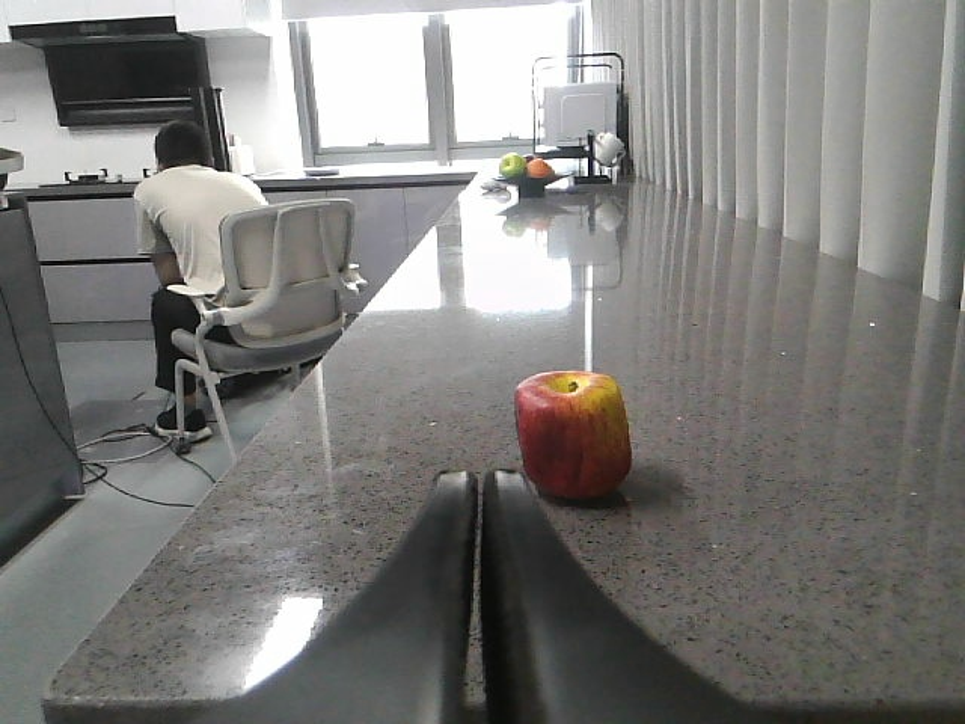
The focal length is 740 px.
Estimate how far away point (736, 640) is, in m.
0.307
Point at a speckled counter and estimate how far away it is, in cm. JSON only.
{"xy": [784, 498], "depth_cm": 41.8}
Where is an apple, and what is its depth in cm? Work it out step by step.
Pixel: (575, 435)
Edges: (567, 371), (580, 500)
Size in the image = sqrt((580 - 567)^2 + (500 - 371)^2) = 130 px
Actual size ≈ 7.6 cm
Distance = focal length * actual size / size in the image = 740 * 7.6 / 130 = 43.3 cm
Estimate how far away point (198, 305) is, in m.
2.190
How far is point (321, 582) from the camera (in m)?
0.362
